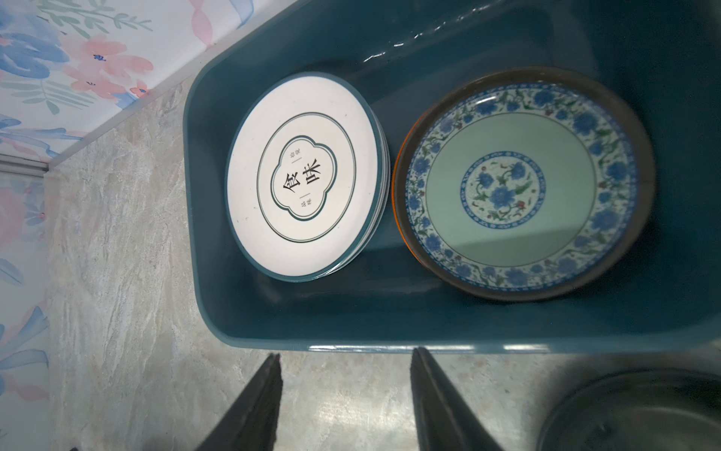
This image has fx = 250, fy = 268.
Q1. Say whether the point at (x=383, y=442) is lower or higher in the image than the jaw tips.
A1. lower

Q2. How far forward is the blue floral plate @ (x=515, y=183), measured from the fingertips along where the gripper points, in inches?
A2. ~4.6 in

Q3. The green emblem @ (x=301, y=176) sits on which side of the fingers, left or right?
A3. left

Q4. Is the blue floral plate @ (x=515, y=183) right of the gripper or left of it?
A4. right

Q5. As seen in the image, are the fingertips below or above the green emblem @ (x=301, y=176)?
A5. below

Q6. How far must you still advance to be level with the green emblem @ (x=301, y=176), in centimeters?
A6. ~17.5 cm

